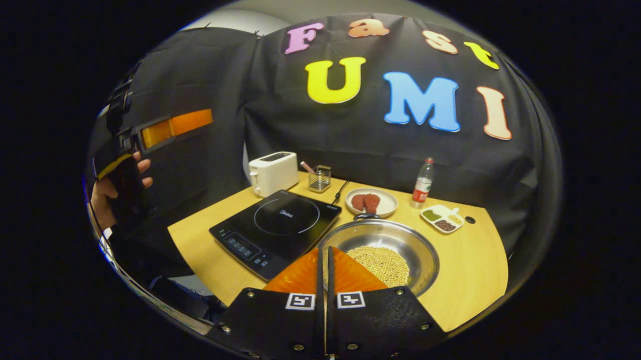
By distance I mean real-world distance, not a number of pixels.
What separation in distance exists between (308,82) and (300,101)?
13.4 centimetres

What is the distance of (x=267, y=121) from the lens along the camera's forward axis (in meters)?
0.858

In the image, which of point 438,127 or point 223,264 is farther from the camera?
point 438,127

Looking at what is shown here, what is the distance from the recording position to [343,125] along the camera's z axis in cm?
72.9

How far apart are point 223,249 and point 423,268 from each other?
1.639ft

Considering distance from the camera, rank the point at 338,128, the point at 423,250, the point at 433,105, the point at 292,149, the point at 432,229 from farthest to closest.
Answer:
the point at 292,149
the point at 338,128
the point at 433,105
the point at 432,229
the point at 423,250

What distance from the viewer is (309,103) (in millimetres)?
754

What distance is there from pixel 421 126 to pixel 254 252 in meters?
0.785

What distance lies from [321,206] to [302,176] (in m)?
0.407

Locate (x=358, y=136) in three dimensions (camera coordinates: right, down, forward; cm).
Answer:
(17.3, -25.6, 71.5)

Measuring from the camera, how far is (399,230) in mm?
355

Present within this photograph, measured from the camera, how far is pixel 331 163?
83.0 cm

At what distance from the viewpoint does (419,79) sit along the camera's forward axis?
47.3 centimetres

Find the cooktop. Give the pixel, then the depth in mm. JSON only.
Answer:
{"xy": [278, 227], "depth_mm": 396}

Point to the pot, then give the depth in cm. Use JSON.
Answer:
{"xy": [383, 252], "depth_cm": 35.1}

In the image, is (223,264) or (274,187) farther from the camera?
(274,187)

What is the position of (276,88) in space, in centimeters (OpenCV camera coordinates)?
(-26.8, -64.1, 76.3)

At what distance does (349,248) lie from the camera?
1.217 feet

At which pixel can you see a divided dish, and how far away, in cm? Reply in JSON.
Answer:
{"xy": [442, 218], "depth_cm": 44.9}

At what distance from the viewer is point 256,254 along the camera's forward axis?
30.3cm
